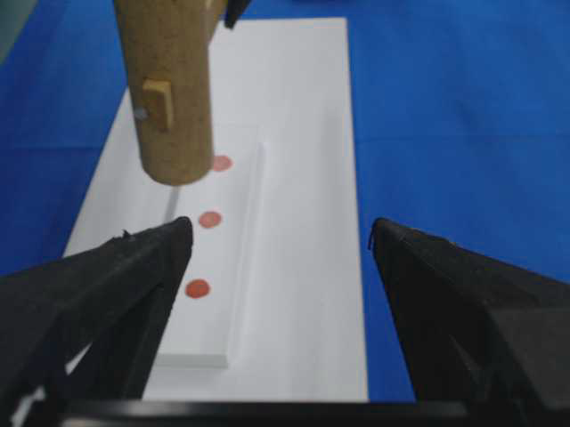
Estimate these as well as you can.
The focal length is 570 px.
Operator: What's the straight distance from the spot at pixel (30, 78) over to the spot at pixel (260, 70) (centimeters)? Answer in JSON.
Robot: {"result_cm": 24.2}
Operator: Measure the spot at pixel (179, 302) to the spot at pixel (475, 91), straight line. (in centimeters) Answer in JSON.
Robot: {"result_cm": 34.7}
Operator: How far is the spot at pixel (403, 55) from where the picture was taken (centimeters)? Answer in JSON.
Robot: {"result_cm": 58.2}
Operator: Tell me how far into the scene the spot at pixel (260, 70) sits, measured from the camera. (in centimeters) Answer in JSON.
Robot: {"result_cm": 57.3}
